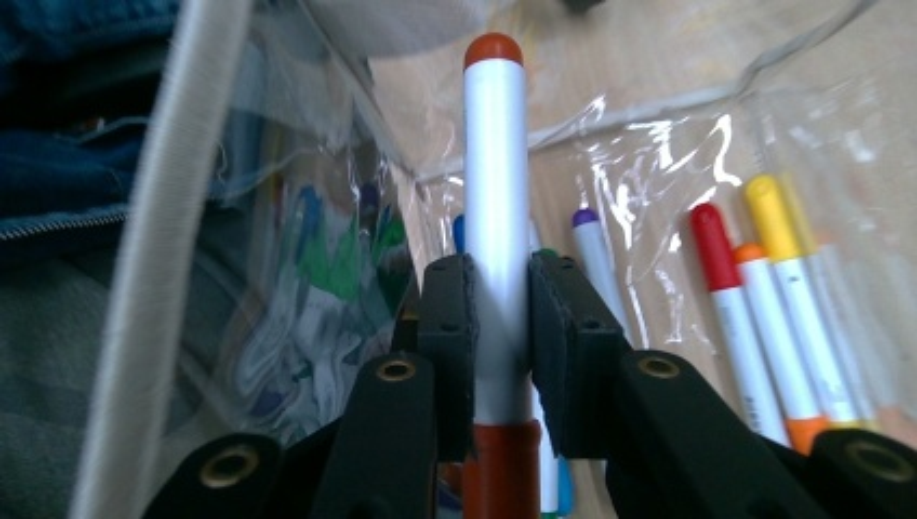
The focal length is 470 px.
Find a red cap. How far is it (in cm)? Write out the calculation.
Pixel: (714, 249)
Edges: (702, 204), (726, 289)
Size in the image = √((726 - 702)² + (289 - 204)²) = 88 px
Real size ≈ 4.6 cm
Distance from the camera = focal length · real size / size in the image = 470 · 4.6 / 88 = 24.6 cm
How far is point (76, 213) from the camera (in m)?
0.25
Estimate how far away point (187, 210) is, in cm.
7.8
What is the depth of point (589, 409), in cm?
7.4
